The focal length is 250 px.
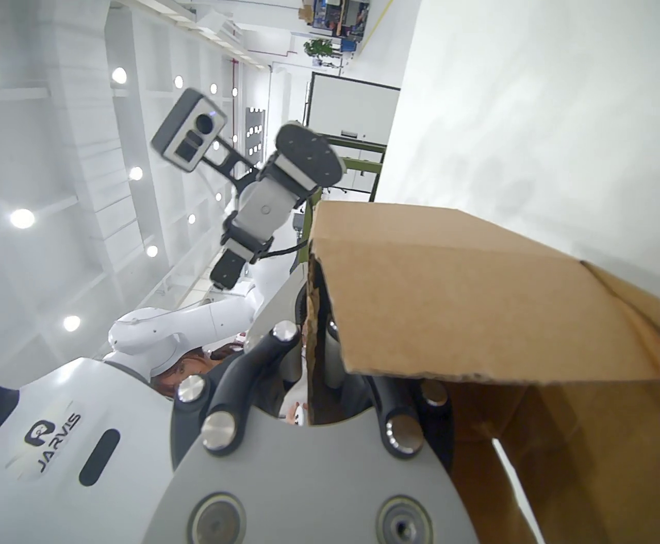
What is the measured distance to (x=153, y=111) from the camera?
3.97 metres

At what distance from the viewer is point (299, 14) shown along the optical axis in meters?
3.51

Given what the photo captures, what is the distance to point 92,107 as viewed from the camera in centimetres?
318.6

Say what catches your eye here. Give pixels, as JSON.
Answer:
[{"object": "carton", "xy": [464, 288]}]

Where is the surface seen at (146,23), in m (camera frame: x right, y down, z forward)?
(-2.815, -3.582, 3.441)

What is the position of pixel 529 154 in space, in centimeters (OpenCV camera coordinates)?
(15.3, -7.6, 17.8)

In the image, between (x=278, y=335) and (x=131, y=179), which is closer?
(x=278, y=335)

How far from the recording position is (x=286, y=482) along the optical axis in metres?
0.05

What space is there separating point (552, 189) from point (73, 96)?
4910mm

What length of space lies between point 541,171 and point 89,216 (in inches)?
197.56

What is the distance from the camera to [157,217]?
4.32 metres

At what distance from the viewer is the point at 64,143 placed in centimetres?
305.6

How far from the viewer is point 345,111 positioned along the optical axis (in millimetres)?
1374

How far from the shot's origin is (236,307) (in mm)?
514

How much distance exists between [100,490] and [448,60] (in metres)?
0.70

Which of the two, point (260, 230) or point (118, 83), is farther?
point (118, 83)

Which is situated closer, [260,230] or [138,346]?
[260,230]

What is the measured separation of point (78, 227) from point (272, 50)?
191.41 inches
